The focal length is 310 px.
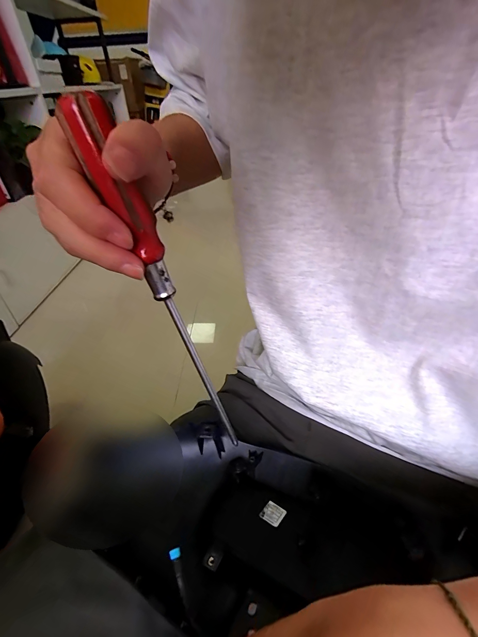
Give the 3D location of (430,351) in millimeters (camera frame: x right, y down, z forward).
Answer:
(127, 22, 207)

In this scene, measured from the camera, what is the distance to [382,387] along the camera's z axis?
0.741ft

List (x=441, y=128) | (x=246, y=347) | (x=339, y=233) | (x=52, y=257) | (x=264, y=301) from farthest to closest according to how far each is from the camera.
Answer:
(x=52, y=257), (x=246, y=347), (x=264, y=301), (x=339, y=233), (x=441, y=128)

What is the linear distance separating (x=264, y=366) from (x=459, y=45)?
27.7 centimetres

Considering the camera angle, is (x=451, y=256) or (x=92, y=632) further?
(x=92, y=632)

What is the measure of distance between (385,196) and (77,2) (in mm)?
2327

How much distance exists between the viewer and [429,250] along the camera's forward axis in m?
0.17

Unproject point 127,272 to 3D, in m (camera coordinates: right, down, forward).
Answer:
(-0.063, -0.026, 0.174)

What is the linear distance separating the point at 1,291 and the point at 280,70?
139.7cm

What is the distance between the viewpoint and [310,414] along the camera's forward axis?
0.950ft

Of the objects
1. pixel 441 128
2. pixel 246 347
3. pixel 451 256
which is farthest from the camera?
pixel 246 347

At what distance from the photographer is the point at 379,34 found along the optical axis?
13.8 centimetres

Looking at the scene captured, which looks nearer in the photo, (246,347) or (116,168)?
(116,168)

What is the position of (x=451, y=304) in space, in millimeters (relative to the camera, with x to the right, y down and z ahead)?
(119, -8, 174)

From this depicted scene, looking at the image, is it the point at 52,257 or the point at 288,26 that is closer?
the point at 288,26

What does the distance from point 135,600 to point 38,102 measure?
1884 mm

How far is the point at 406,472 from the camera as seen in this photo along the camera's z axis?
0.26 meters

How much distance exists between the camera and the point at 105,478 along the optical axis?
30.0 centimetres

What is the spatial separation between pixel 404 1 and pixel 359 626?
26.5 cm

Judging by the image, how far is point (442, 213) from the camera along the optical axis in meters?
0.15

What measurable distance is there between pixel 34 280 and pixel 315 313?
5.046 ft

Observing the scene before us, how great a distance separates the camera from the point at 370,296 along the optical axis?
209 millimetres

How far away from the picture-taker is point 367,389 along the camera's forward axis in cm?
22.9
